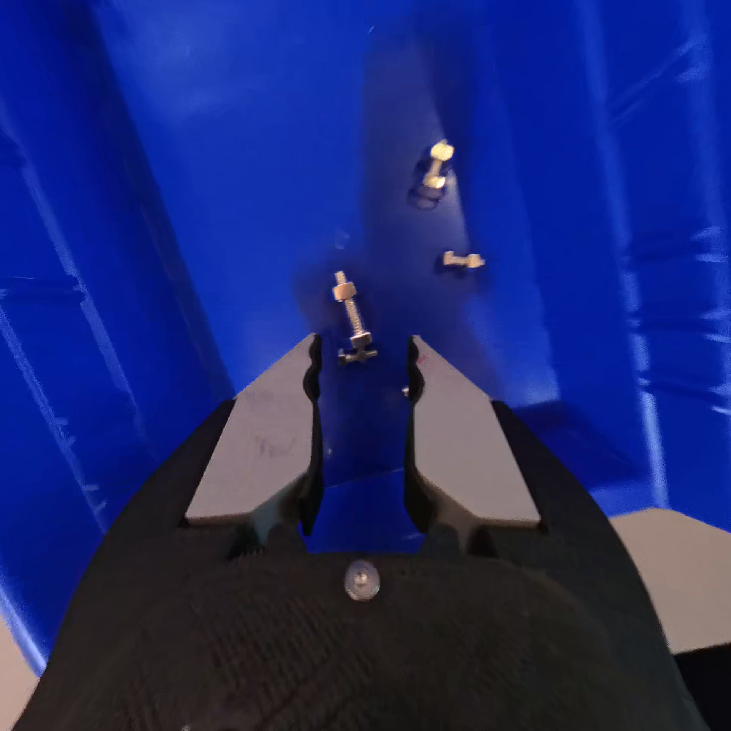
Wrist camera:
- how about the small bolt at pixel (357, 356), is it farther than 9 centimeters from the camera
- yes
- Which is the closer of the two, the nut at pixel (437, 165) or the point at (112, 389)?
- the point at (112, 389)
- From where this photo was taken, how far away is the point at (486, 480)? Round it.
- I'd say 7 centimeters.
- How far off is the blue bin at pixel (237, 178) from whoever took this picture? Round it.
- About 15 centimeters from the camera.
